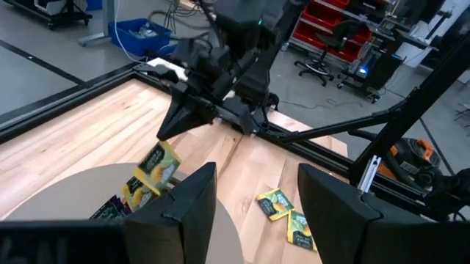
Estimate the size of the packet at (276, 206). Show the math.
Physical size ≈ 6.4 cm
Endpoints: (266, 192), (283, 216)
Apparent size = sqrt((283 - 266)^2 + (216 - 192)^2) = 29 px
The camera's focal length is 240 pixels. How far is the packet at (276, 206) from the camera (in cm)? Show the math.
Depth = focal length * physical size / apparent size = 240 * 6.4 / 29 = 53.0 cm
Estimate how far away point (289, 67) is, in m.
3.816
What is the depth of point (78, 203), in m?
0.408
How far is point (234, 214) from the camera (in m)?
0.487
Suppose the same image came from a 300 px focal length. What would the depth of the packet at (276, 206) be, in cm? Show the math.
Depth = focal length * physical size / apparent size = 300 * 6.4 / 29 = 66.2 cm
